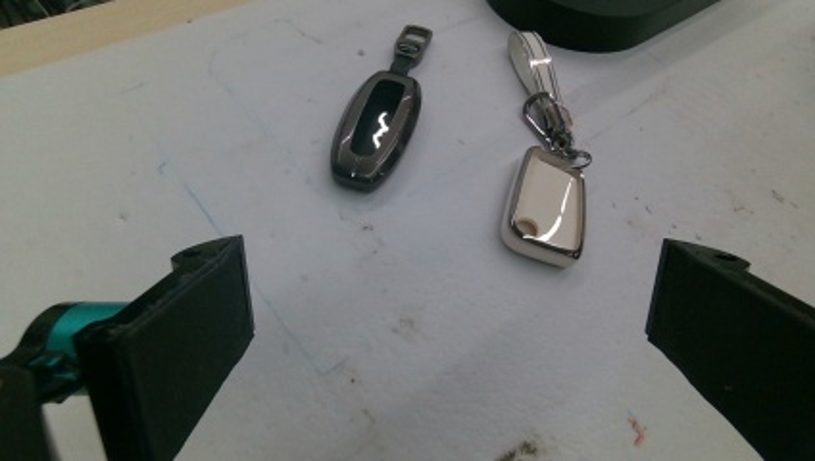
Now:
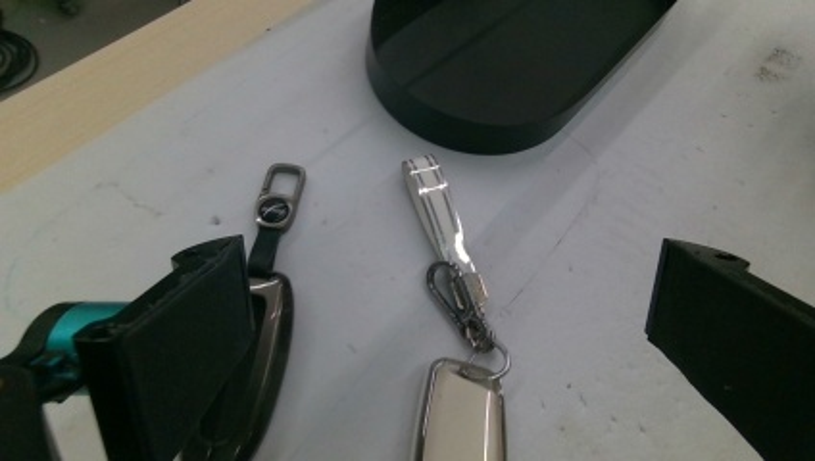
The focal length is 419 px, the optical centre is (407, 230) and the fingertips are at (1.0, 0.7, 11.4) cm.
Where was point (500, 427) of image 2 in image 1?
[580, 199]
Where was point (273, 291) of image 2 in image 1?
[410, 83]
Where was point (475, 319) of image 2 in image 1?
[563, 134]
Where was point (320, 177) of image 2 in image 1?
[441, 42]
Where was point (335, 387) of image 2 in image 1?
[446, 161]
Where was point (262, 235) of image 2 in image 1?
[399, 59]
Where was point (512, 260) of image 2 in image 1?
[592, 114]
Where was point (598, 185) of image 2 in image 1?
[668, 83]
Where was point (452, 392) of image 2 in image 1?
[542, 172]
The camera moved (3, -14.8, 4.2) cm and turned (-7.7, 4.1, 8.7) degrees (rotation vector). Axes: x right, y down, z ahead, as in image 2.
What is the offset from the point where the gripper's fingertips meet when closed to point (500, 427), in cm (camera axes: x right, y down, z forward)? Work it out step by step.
In image 1: (580, 199)
Lens distortion: small
Without the rotation = (580, 199) rotated by (7.7, -4.1, -8.7) degrees = (539, 119)
Shift in y = 119 - 427 = -308 px
Pixels from centre = 119 - 230 = -111 px
Depth = (focal length × move down - pixels from centre × move ahead) / shift = (419 × (-14.8) - (-111) × 4.2) / (-308) = (-6201.2 - (-466.2)) / (-308) = -5735 / (-308) = 18.6 cm
Right of the camera = (x - centre x) × depth / focal length = (500 - 407) × 18.6 / 419 = 4.1 cm
Down from the camera = (y - centre y) × depth / focal length = (427 - 230) × 18.6 / 419 = 8.7 cm
Offset = (right, down, depth) - fingertips = (4.1, 8.7, 18.6) - (1.0, 0.7, 11.4) = (3.1, 8.0, 7.2) cm
If I closed now, would that point be between the fingertips? no
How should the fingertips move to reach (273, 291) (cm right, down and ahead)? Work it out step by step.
In image 1: (410, 83)
Lens distortion: small
Without the rotation = (410, 83) rotated by (7.7, -4.1, -8.7) degrees = (351, 19)
Shift in y = 19 - 291 = -272 px
Pixels from centre = 19 - 230 = -211 px
Depth = (focal length × move down - pixels from centre × move ahead) / shift = (419 × (-14.8) - (-211) × 4.2) / (-272) = (-6201.2 - (-886.2)) / (-272) = -5315 / (-272) = 19.5 cm
Right of the camera = (x - centre x) × depth / focal length = (273 - 407) × 19.5 / 419 = -6.2 cm
Down from the camera = (y - centre y) × depth / focal length = (291 - 230) × 19.5 / 419 = 2.8 cm
Offset = (right, down, depth) - fingertips = (-6.2, 2.8, 19.5) - (1.0, 0.7, 11.4) = (-7.2, 2.1, 8.1) cm
If I closed now, would that point be between the fingertips? no
